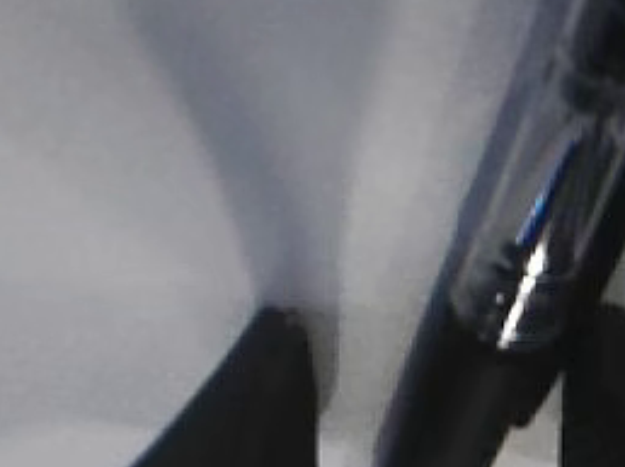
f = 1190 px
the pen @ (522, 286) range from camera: 11cm
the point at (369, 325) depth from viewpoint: 12cm
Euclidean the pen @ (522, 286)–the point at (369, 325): 2cm
